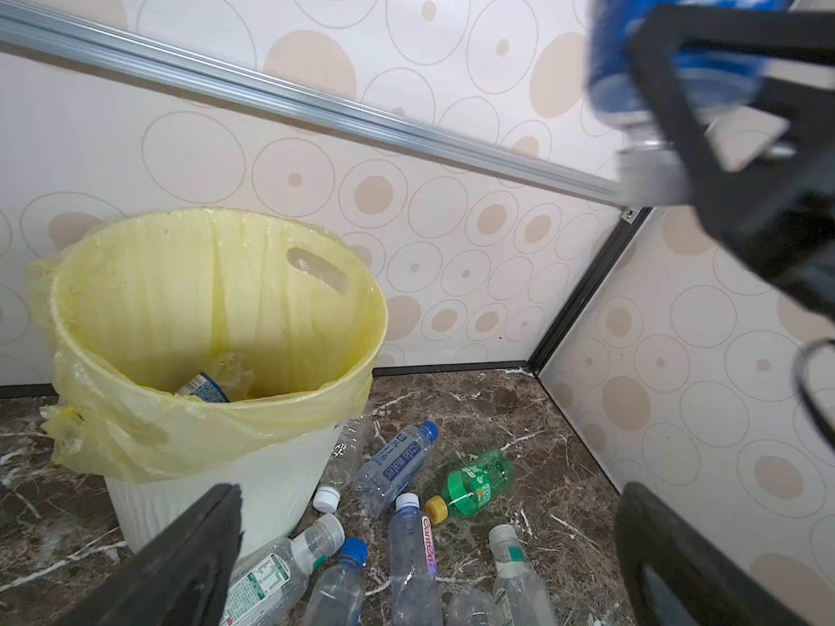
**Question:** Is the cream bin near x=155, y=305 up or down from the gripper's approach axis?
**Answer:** down

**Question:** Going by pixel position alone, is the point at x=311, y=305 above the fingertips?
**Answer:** yes

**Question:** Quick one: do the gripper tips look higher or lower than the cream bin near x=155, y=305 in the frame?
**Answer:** lower

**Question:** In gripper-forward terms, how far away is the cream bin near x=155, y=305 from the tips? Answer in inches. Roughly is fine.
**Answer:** approximately 12 in

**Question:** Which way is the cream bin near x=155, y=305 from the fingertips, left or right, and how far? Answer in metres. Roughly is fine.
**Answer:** left 0.29 m

